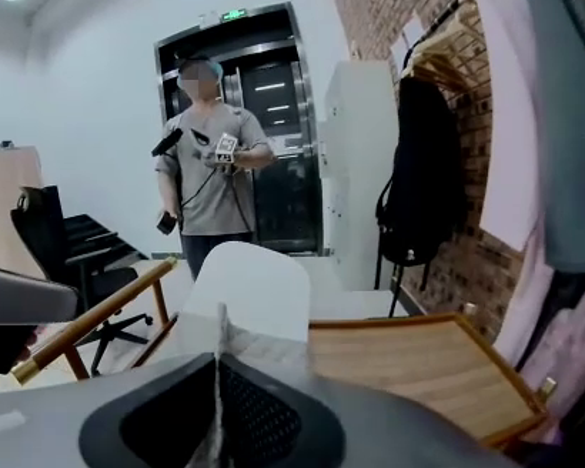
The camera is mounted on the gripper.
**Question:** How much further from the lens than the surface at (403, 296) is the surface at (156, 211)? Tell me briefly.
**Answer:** The extra depth of the surface at (156, 211) over the surface at (403, 296) is 1.01 m.

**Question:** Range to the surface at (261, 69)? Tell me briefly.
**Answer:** The surface at (261, 69) appears at a camera distance of 2.47 m.

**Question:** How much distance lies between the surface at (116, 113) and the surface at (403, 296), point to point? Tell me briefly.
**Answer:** The surface at (116, 113) and the surface at (403, 296) are 4.07 m apart.

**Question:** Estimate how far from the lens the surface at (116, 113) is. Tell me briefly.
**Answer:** The surface at (116, 113) is at a depth of 2.25 m.

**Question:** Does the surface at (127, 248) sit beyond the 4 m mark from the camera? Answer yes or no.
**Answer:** no

